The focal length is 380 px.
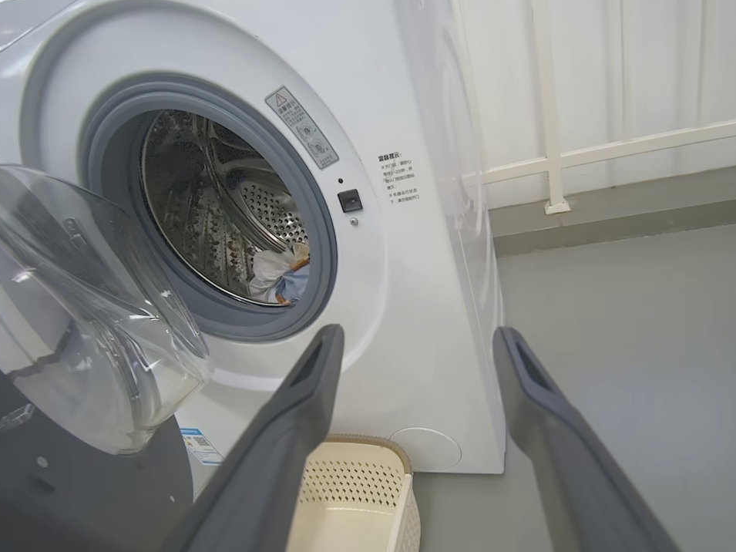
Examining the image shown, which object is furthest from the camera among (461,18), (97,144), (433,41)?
(461,18)

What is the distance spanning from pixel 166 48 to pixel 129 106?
82 mm

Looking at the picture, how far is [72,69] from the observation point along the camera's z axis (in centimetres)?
40.8

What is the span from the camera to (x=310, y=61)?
0.325 meters

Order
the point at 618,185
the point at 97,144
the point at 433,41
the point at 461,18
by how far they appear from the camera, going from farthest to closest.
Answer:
1. the point at 618,185
2. the point at 461,18
3. the point at 97,144
4. the point at 433,41

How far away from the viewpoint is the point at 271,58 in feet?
1.132

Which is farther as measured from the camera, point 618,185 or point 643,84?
point 618,185

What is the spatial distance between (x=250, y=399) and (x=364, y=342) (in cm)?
22.7

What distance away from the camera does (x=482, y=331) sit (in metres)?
0.449

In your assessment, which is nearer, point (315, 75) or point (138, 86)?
point (315, 75)

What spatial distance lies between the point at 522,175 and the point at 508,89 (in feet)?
0.790

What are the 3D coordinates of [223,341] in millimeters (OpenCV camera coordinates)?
(-204, 94, 564)

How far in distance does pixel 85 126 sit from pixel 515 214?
41.31 inches

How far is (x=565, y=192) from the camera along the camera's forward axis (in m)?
1.144

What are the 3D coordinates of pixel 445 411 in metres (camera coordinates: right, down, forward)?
(0.101, 0.174, 0.475)

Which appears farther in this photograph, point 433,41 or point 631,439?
point 631,439

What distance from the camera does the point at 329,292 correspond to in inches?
18.50

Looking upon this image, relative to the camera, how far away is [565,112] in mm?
989

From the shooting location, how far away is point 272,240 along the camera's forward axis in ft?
2.667

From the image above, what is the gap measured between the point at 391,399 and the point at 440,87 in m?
0.380

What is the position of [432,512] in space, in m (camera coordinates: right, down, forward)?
(0.094, 0.339, 0.528)

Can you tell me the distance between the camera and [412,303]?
1.353ft

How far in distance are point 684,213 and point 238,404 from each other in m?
1.145
